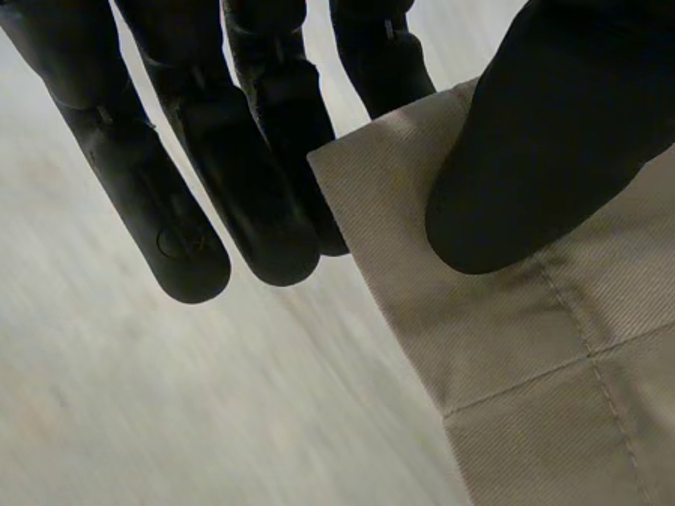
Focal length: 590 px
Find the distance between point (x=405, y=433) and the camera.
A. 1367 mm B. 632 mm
B
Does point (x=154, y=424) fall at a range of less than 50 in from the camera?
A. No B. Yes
B
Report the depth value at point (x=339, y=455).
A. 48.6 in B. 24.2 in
B
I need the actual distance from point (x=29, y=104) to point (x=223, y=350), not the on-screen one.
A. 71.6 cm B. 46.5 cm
B
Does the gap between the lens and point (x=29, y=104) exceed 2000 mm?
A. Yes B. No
B
